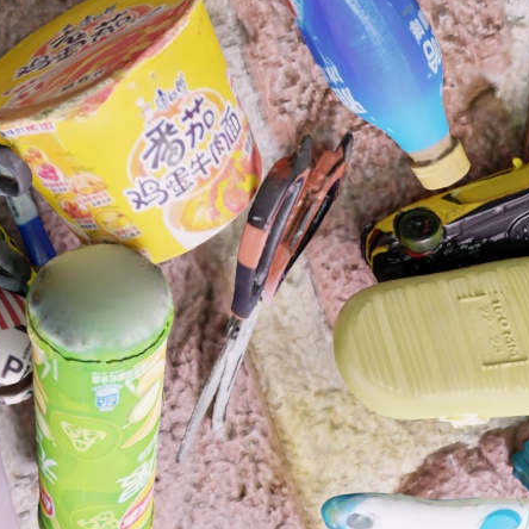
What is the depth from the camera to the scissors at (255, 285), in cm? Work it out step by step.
Edge pixels: (328, 149), (176, 458)
True size across the line of sight ≈ 19.7 cm
Size in the image = √((328 − 176)² + (458 − 149)²) = 344 px
Focal length ≈ 1090 px
Depth = focal length × true size / size in the image = 1090 × 19.7 / 344 = 62.4 cm
